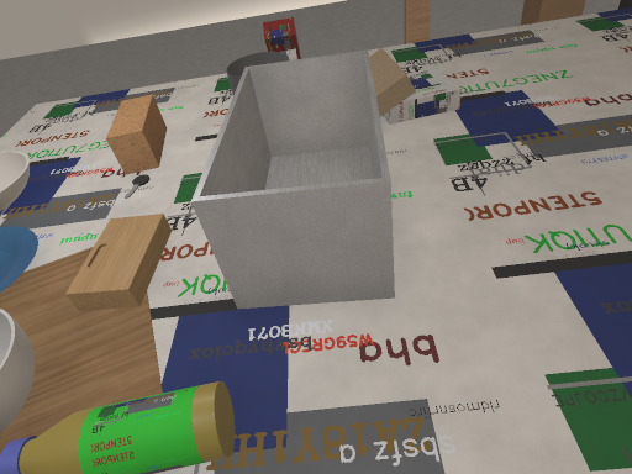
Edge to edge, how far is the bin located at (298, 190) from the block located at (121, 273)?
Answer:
10.3 centimetres
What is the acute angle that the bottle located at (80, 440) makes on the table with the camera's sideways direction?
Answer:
8°
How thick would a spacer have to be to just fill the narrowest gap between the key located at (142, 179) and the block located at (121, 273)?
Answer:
8.0 centimetres
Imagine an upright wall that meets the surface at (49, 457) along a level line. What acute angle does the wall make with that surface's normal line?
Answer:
37°
